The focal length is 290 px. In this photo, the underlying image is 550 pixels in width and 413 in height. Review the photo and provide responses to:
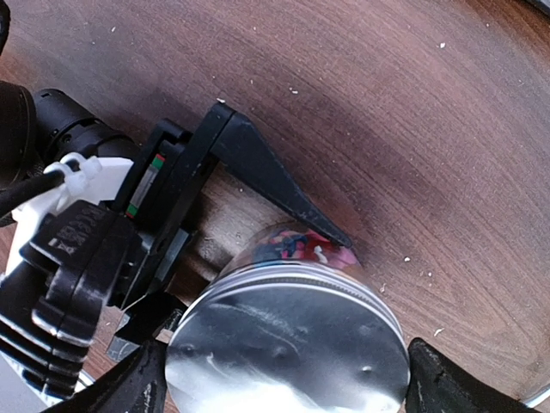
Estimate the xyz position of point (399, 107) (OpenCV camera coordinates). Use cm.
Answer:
(7.7, -6.3, 17.0)

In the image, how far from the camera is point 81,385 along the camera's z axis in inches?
8.56

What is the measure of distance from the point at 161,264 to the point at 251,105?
0.368 feet

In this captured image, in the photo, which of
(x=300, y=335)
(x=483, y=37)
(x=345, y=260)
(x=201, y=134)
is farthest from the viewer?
(x=483, y=37)

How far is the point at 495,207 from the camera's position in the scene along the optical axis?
169mm

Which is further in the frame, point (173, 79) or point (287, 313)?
point (173, 79)

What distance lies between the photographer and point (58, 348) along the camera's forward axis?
3.8 cm

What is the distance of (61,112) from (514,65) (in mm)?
313

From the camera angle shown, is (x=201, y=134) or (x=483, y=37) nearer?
(x=201, y=134)

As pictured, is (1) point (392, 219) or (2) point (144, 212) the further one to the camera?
(1) point (392, 219)

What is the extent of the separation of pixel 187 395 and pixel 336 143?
0.155 metres

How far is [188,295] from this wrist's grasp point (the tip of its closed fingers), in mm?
122

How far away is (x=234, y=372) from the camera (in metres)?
0.080

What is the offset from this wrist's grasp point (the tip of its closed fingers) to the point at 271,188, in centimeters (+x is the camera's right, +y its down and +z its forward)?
(-0.5, -6.1, 2.4)

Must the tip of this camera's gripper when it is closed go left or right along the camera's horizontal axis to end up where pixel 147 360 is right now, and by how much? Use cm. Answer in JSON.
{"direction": "left", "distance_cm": 4.6}

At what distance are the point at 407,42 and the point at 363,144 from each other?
3.20 inches

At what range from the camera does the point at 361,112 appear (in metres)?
0.172

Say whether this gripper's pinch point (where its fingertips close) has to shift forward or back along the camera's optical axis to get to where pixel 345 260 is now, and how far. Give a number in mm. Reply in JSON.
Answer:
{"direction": "forward", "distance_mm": 40}

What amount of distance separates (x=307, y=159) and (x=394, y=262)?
8.8 cm

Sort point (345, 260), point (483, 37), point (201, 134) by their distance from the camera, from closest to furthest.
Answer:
1. point (201, 134)
2. point (345, 260)
3. point (483, 37)

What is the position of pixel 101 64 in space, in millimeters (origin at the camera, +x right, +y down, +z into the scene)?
(-142, -112, 184)

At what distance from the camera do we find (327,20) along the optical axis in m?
0.168

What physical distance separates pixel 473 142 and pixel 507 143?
0.033m

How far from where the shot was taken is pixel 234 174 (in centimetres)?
11.5

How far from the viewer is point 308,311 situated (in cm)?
7.9

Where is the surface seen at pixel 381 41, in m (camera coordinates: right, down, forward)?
(0.069, -0.109, 0.166)

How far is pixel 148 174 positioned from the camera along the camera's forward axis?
0.367ft
